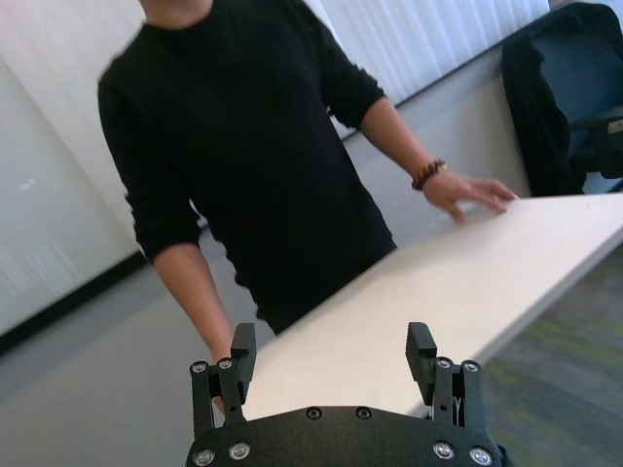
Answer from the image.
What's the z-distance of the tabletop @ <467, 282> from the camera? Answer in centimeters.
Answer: 55.6 centimeters or so.
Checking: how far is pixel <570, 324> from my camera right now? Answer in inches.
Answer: Looks like 55.3 inches.
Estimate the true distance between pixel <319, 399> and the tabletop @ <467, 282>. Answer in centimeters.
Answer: Looks like 26.9 centimeters.
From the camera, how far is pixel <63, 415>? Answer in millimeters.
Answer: 1233 millimeters from the camera.
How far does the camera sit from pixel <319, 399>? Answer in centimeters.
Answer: 49.9 centimeters, roughly.
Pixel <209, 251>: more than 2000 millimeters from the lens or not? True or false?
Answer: false
